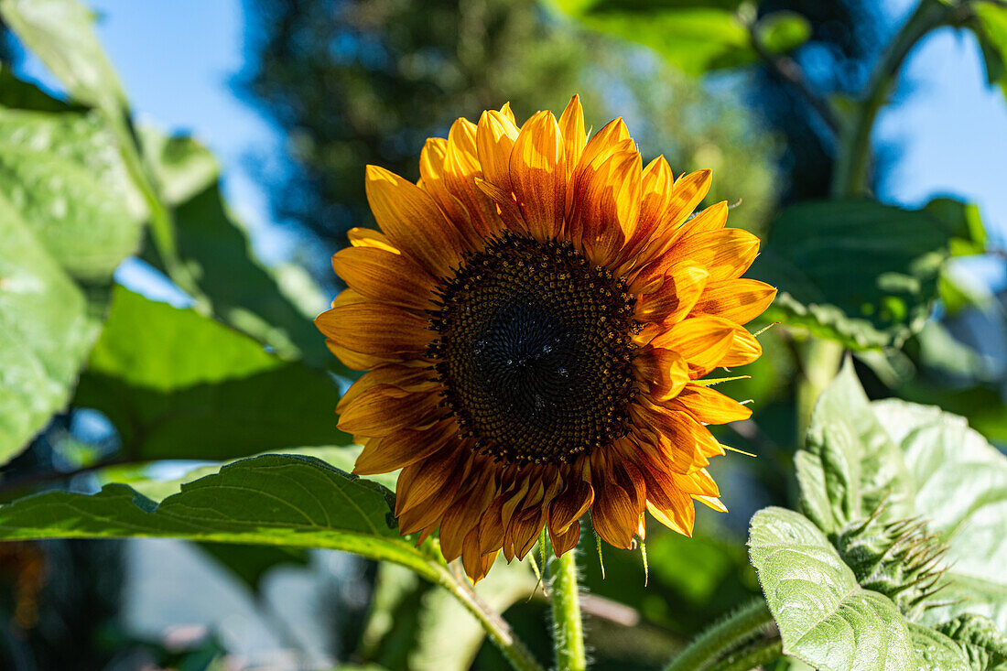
1. camera to the sunflower distance pls
In millimeters, please.
350 millimeters
2. Say which is more distant from the camera: pixel x=860, y=545 or pixel x=430, y=388.
pixel x=430, y=388
3. How far from the camera would you say the pollen disc florets is? In millimeters, please.
345 millimeters
4. What's the z-distance of the yellow petal at pixel x=540, y=176 from the camera? In millimeters, please.
330 millimeters
5. Depth to pixel x=371, y=529, please. In millimeters, please.
340 millimeters
6. I'd like the distance from the camera to pixel x=401, y=416. In millimeters, please.
354 millimeters
7. The yellow petal at pixel x=540, y=176 is how far from the sunflower at pixel x=541, y=338? In millimeters, please.
55 millimeters
